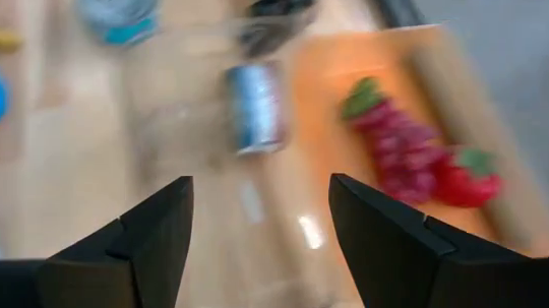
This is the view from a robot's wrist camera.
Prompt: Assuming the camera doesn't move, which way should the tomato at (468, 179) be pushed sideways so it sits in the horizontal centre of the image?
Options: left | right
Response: left

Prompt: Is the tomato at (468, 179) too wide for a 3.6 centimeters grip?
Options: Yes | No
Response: Yes

